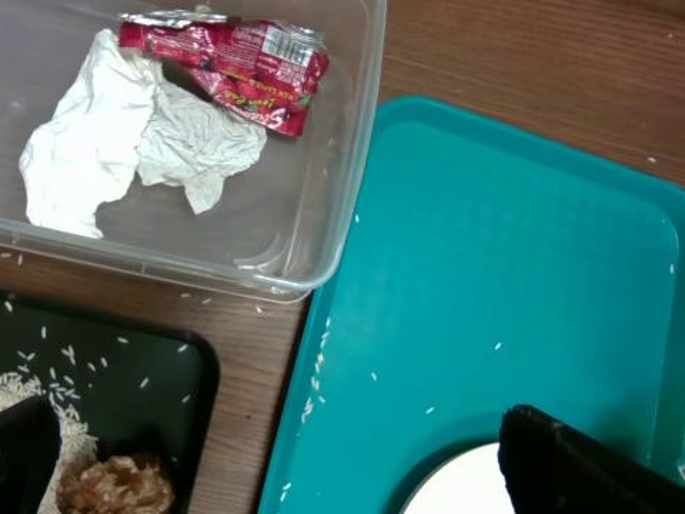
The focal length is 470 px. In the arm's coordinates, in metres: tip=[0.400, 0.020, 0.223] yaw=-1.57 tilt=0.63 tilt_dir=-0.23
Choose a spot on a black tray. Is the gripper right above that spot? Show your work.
Black tray: pixel (144, 421)
Where the gripper would land: (225, 357)
Offset right in the image: about -0.051 m
Offset up in the image: about -0.041 m
Image right, in the arm's axes = (cos(yaw), sin(yaw)) = (cos(-1.57), sin(-1.57)) = (0.001, -1.000)
Image up, in the arm's axes = (-sin(yaw), cos(yaw)) = (1.000, 0.001)
Move = offset right * image right + offset up * image up = -0.051 * (0.001, -1.000) + (-0.041) * (1.000, 0.001) = (-0.041, 0.051) m
Target = tip + move = (0.400, 0.020) + (-0.041, 0.051) = (0.359, 0.071) m
Distance to move = sqrt((-0.041)^2 + 0.051^2) = 0.065 m
Lined up (within 0.02 m)? 0.065 >= 0.02, so no
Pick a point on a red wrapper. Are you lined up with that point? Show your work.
Red wrapper: pixel (256, 62)
Where the gripper would land: (225, 357)
Offset right in the image: about 0.015 m
Offset up in the image: about 0.199 m
Image right, in the arm's axes = (cos(yaw), sin(yaw)) = (cos(-1.57), sin(-1.57)) = (0.001, -1.000)
Image up, in the arm's axes = (-sin(yaw), cos(yaw)) = (1.000, 0.001)
Move = offset right * image right + offset up * image up = 0.015 * (0.001, -1.000) + 0.199 * (1.000, 0.001) = (0.199, -0.015) m
Target = tip + move = (0.400, 0.020) + (0.199, -0.015) = (0.599, 0.005) m
Distance to move = sqrt(0.199^2 + (-0.015)^2) = 0.200 m
Lined up (within 0.02 m)? 0.200 >= 0.02, so no
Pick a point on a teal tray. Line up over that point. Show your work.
Teal tray: pixel (515, 293)
Where the gripper would land: (225, 357)
Offset right in the image: about 0.219 m
Offset up in the image: about 0.047 m
Image right, in the arm's axes = (cos(yaw), sin(yaw)) = (cos(-1.57), sin(-1.57)) = (0.001, -1.000)
Image up, in the arm's axes = (-sin(yaw), cos(yaw)) = (1.000, 0.001)
Move = offset right * image right + offset up * image up = 0.219 * (0.001, -1.000) + 0.047 * (1.000, 0.001) = (0.047, -0.219) m
Target = tip + move = (0.400, 0.020) + (0.047, -0.219) = (0.447, -0.199) m
Distance to move = sqrt(0.047^2 + (-0.219)^2) = 0.224 m
Lined up already (within 0.02 m)? 0.224 >= 0.02, so no
